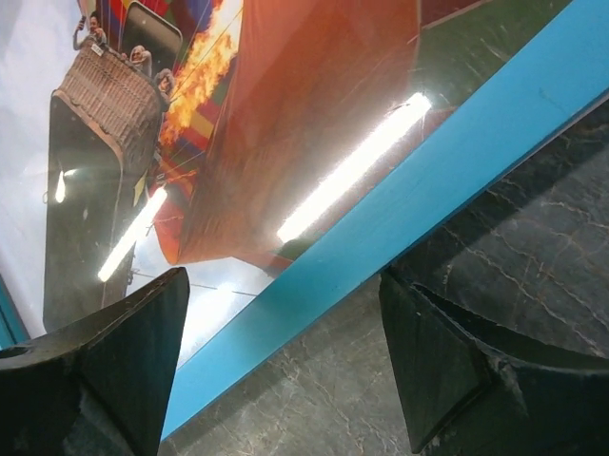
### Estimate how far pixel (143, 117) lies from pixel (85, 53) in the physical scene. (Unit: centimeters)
Roughly 5.7 cm.

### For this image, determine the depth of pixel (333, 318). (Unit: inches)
Roughly 6.6 in.

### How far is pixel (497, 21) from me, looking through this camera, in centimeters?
Roughly 12.7 cm.

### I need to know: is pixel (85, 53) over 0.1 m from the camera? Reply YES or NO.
YES.

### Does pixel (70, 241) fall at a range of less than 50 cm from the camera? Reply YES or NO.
YES.

